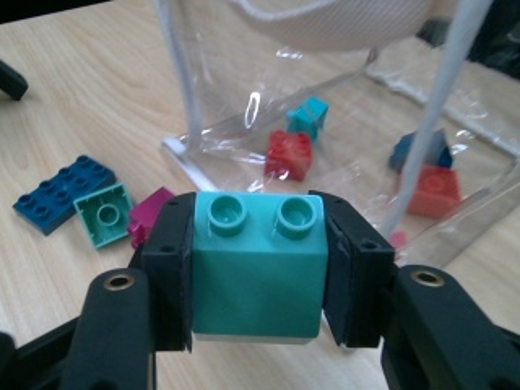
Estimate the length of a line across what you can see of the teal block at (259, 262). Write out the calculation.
Actual size ≈ 3.6 cm
Opposite edges: (257, 339), (261, 193)
Size in the image = √((261 − 257)² + (339 − 193)²) = 146 px
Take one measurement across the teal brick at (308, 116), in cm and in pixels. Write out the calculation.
Actual size ≈ 2.8 cm
Opposite edges: (291, 110), (323, 122)
Size in the image = √((323 − 291)² + (122 − 110)²) = 34 px
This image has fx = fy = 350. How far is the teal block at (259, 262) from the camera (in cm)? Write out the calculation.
Depth = focal length × actual size ÷ size in the image = 350 × 3.6 ÷ 146 = 8.6 cm
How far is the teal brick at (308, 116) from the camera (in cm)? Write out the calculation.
Depth = focal length × actual size ÷ size in the image = 350 × 2.8 ÷ 34 = 28.8 cm
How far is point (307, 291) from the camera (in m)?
0.081
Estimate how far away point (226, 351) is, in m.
0.185
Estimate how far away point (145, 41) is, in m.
0.413
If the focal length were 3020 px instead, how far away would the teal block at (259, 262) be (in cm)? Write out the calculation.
Depth = focal length × actual size ÷ size in the image = 3020 × 3.6 ÷ 146 = 74.5 cm
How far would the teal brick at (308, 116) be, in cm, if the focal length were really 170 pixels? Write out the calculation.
Depth = focal length × actual size ÷ size in the image = 170 × 2.8 ÷ 34 = 14.0 cm
